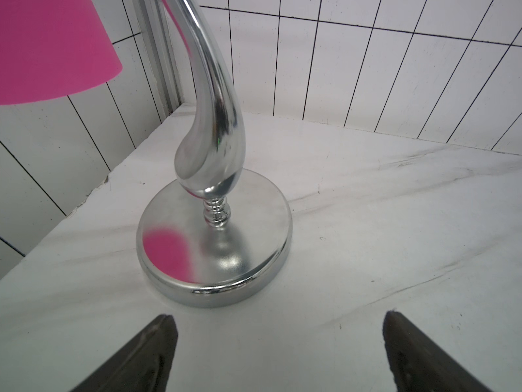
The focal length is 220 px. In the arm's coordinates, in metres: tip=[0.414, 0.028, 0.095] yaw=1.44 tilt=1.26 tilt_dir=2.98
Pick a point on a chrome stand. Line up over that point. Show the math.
Chrome stand: at (213, 241)
Spot straight below the gripper: (259, 363)
Error right in the picture ≈ -0.043 m
Error up in the picture ≈ 0.079 m
Picture right, in the arm's axes = (cos(yaw), sin(yaw)) = (cos(1.44), sin(1.44)) = (0.130, 0.991)
Picture up, in the arm's axes = (-sin(yaw), cos(yaw)) = (-0.991, 0.130)
Move = error right · picture right + error up · picture up = -0.043 · (0.130, 0.991) + 0.079 · (-0.991, 0.130) = (-0.084, -0.032) m
New position = tip + move = (0.414, 0.028) + (-0.084, -0.032) = (0.330, -0.004) m
Distance to move = √((-0.084)² + (-0.032)²) = 0.090 m
Lined up before the move (within 0.02 m)? 0.090 ≥ 0.02, so no
